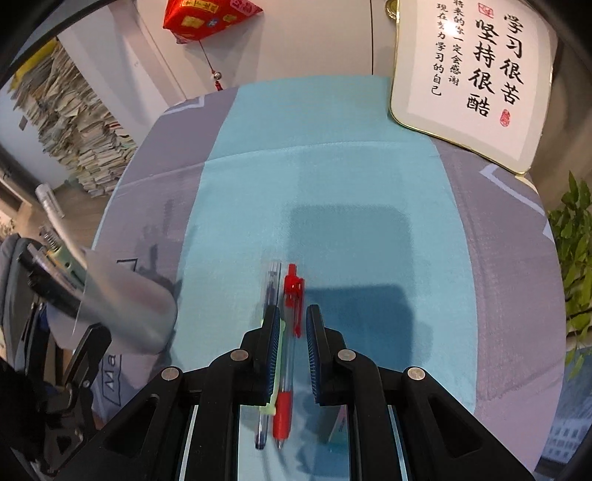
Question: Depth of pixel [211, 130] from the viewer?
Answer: 0.256 metres from the camera.

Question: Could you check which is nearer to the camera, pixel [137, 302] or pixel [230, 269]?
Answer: Pixel [137, 302] is nearer.

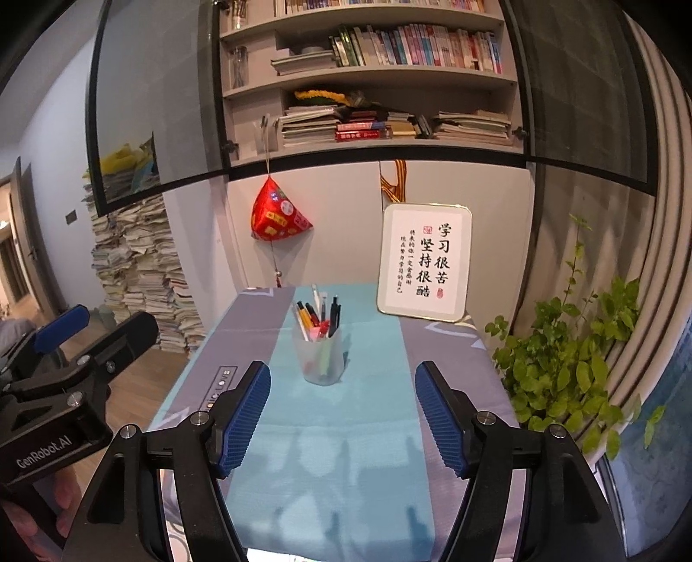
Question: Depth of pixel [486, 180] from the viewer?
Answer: 0.702 metres from the camera.

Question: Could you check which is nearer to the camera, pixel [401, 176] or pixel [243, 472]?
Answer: Pixel [243, 472] is nearer.

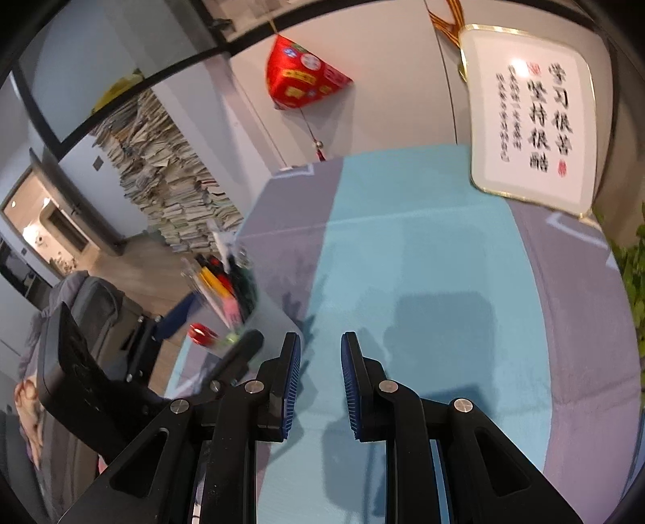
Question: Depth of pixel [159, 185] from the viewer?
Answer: 1.024 metres from the camera.

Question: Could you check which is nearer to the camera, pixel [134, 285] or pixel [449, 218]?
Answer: Pixel [449, 218] is nearer.

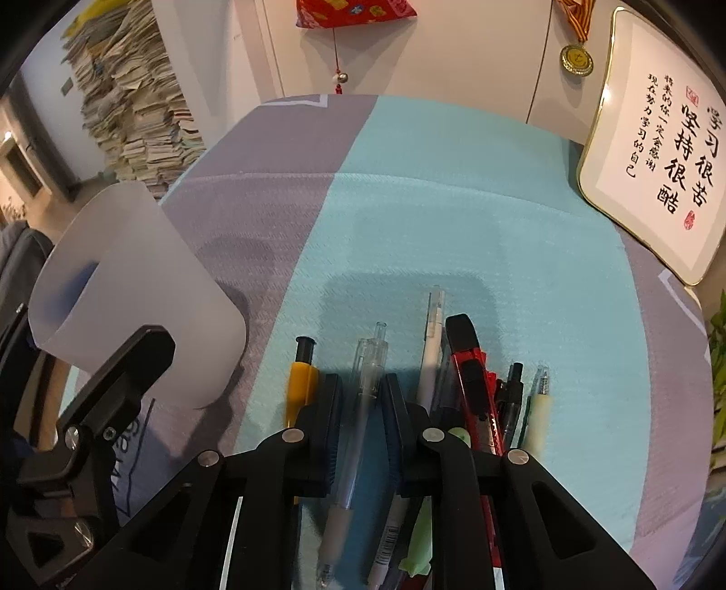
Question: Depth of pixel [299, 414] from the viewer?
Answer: 0.092 metres from the camera.

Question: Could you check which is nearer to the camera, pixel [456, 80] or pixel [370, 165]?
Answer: Pixel [370, 165] is nearer.

